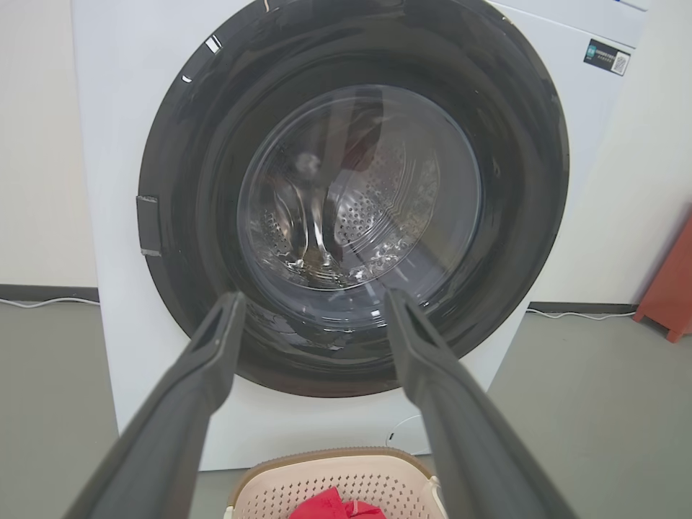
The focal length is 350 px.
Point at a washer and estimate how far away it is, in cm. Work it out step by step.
Location: (340, 145)
Opposite edges: (94, 234), (555, 234)
Size in pixels = 555 − 94 = 461 px
Actual size ≈ 52.8 cm
Depth = focal length × actual size ÷ size in pixels = 350 × 52.8 ÷ 461 = 40.1 cm
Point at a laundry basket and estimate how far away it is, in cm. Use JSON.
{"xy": [379, 476], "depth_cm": 48.5}
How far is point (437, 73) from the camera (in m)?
0.346
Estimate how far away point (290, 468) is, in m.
0.461
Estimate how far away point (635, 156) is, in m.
0.876
